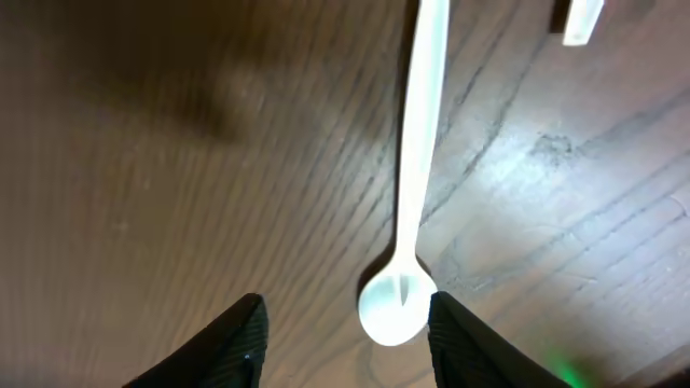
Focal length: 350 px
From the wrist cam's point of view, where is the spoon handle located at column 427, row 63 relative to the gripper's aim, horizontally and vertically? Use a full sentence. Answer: The gripper is lined up with the spoon handle once it moves 28 mm to the right and 62 mm up.
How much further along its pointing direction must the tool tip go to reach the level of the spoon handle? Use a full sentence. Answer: The fingertips would draw level with the spoon handle after a forward move of 49 mm.
